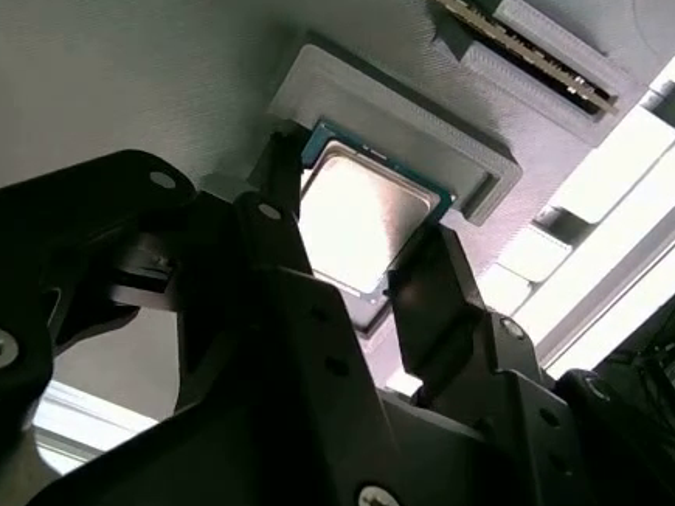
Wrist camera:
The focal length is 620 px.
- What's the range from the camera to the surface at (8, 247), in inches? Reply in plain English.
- Seen from the camera, the surface at (8, 247) lies at a depth of 3.2 in.
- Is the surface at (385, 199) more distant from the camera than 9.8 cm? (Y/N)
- Y
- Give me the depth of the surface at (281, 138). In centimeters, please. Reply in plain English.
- The z-distance from the camera to the surface at (281, 138) is 14.5 cm.
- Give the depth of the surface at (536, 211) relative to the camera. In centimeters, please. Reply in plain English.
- The camera sees the surface at (536, 211) at a depth of 16.4 cm.
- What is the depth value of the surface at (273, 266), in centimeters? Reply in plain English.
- In this image, the depth of the surface at (273, 266) is roughly 9.9 cm.
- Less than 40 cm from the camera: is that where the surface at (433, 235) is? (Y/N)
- Y
